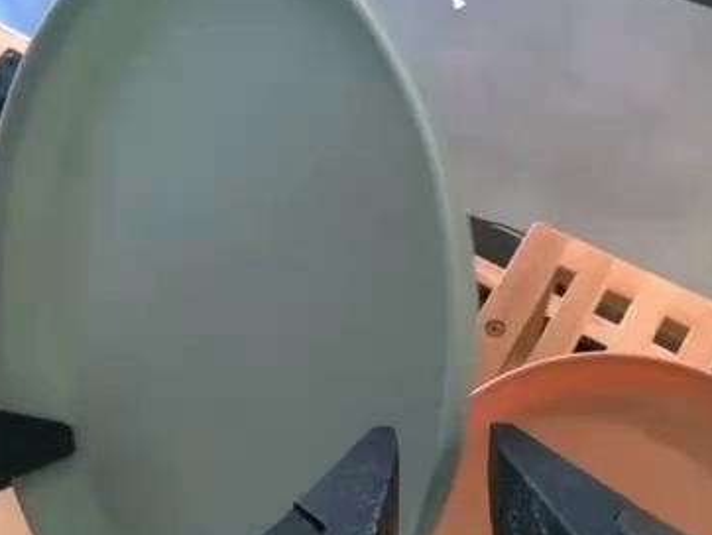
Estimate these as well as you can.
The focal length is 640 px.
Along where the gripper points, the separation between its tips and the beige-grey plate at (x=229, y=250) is 7.3 centimeters.
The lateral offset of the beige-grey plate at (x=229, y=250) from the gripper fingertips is 5.2 centimeters left.
